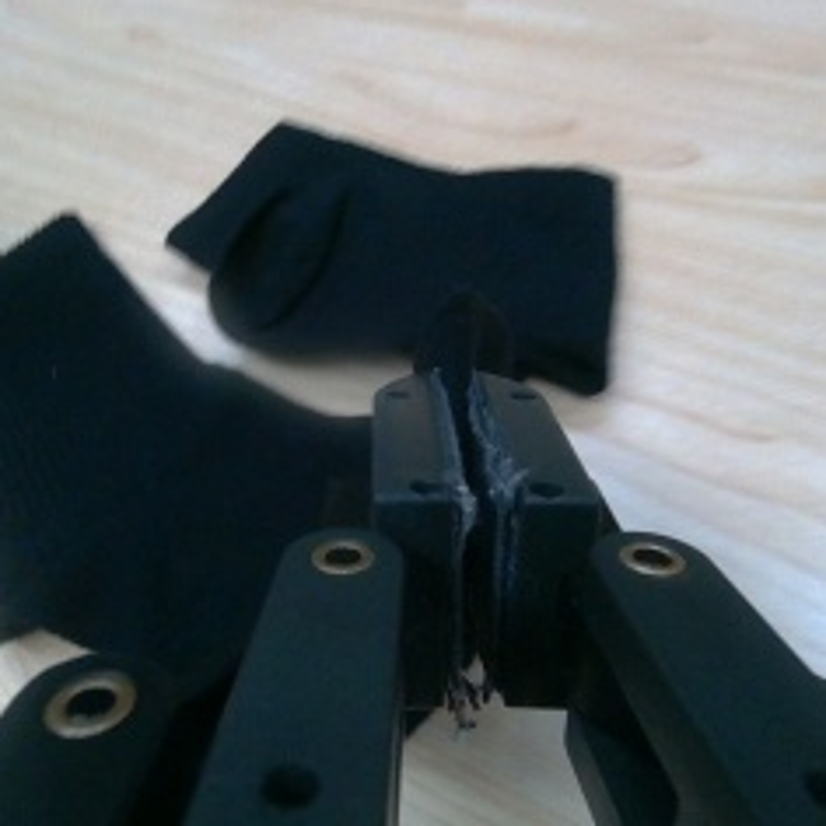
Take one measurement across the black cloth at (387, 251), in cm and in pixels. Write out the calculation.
Physical span ≈ 14.2 cm
Edges: (177, 225), (615, 280)
Span in pixels = √((615 − 177)² + (280 − 225)²) = 441 px
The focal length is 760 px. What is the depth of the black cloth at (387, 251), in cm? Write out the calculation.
Distance from the camera = focal length × physical span ÷ span in pixels = 760 × 14.2 ÷ 441 = 24.5 cm
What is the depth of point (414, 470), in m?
0.084
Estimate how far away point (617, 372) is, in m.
0.204
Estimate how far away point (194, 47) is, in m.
0.328
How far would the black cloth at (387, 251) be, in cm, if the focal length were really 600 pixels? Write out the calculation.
Distance from the camera = focal length × physical span ÷ span in pixels = 600 × 14.2 ÷ 441 = 19.3 cm
